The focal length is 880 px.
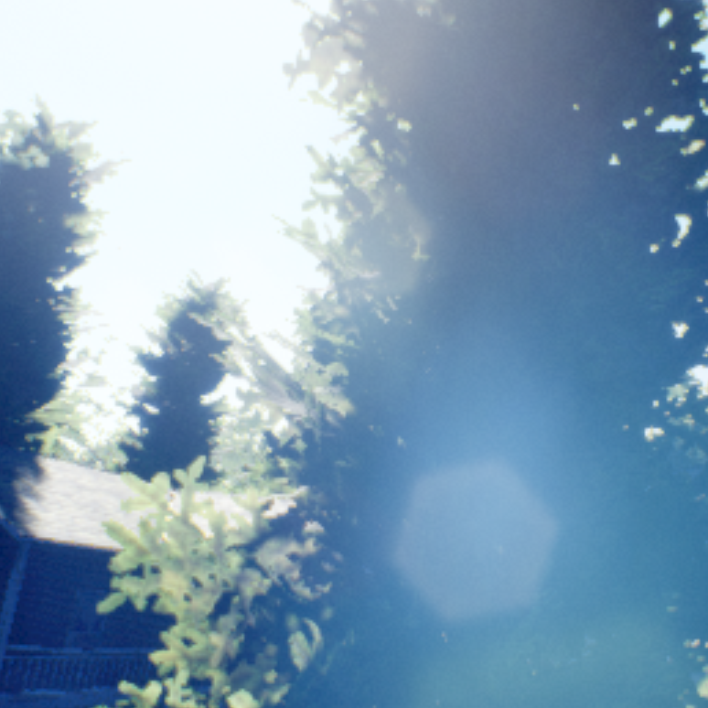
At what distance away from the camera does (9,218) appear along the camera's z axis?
106ft

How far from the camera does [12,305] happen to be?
1334 inches

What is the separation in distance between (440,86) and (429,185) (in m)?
1.14

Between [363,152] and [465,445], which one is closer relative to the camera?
[465,445]

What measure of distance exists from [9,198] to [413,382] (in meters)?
26.4

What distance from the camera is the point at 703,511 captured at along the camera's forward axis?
27.4ft

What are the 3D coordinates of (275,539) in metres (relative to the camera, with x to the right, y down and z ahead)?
(-0.69, 1.70, 8.11)

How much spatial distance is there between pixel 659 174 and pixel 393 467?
3.59 m

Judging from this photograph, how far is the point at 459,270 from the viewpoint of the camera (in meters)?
8.51

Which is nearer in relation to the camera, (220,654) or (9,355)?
(220,654)

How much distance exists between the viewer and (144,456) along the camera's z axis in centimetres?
4020

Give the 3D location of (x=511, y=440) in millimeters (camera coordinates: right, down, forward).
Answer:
(1503, 804, 8102)

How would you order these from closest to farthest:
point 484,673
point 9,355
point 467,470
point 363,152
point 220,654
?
1. point 484,673
2. point 220,654
3. point 467,470
4. point 363,152
5. point 9,355

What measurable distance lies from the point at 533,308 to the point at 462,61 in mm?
2857

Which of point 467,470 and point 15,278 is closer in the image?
point 467,470

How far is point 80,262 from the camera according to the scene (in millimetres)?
36075

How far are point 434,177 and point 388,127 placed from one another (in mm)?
1964

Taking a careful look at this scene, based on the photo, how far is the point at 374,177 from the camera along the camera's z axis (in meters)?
11.4

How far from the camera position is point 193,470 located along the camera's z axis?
24.8 ft

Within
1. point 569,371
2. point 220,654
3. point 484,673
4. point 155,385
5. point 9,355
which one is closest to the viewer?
point 484,673

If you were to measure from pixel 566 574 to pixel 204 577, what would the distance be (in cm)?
331

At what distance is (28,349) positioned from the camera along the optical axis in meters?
32.3

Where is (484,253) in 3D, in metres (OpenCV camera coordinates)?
(1.20, -0.90, 7.81)
